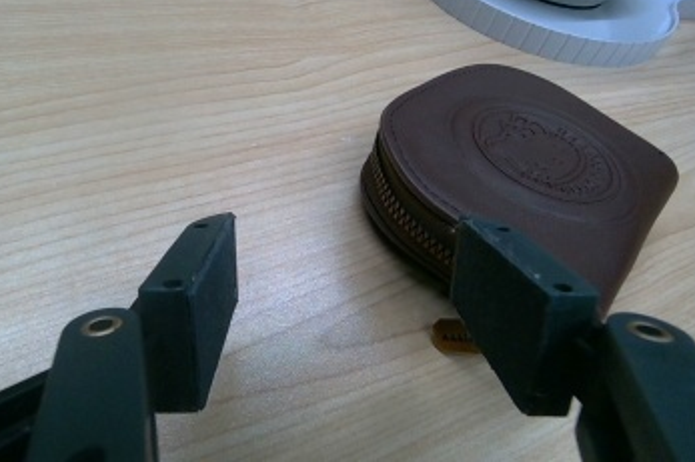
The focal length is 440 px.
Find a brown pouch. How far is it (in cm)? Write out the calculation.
Pixel: (497, 151)
Edges: (380, 118), (636, 256)
Apparent size = √((636 - 380)² + (256 - 118)²) = 291 px
True size ≈ 8.4 cm
Distance = focal length × true size / apparent size = 440 × 8.4 / 291 = 12.7 cm
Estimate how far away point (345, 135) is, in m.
0.18
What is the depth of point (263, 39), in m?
0.21
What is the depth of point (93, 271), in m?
0.12
